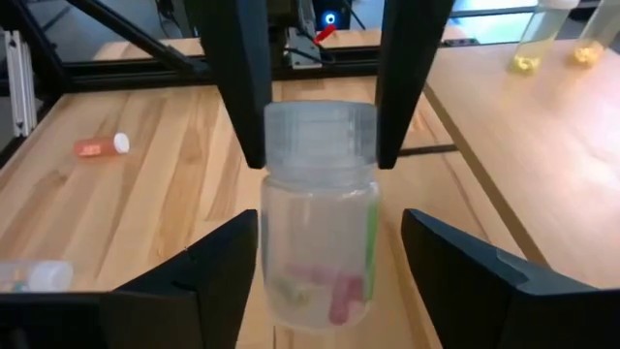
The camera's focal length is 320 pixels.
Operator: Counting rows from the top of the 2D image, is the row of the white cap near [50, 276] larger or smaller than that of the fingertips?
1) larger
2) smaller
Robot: 1
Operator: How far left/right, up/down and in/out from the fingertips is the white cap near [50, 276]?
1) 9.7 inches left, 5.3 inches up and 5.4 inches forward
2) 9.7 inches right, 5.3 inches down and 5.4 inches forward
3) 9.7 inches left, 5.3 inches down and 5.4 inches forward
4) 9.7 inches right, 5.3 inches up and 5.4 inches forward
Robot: 3
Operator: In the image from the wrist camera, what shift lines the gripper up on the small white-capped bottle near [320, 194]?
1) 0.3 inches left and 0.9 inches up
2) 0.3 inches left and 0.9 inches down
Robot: 1
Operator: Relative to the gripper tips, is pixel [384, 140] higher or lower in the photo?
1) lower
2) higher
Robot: 2
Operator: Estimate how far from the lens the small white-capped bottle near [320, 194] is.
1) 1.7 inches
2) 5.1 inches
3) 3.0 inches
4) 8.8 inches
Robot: 3
